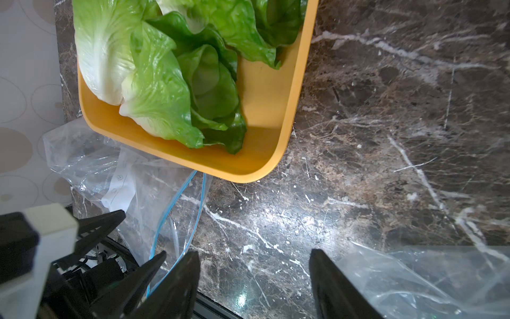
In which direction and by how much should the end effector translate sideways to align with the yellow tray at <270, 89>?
From here, 18 millimetres to the right.

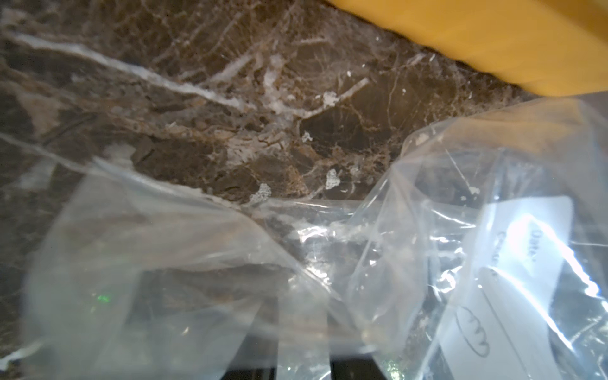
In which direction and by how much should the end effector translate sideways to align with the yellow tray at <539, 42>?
From here, 94 millimetres to the right.

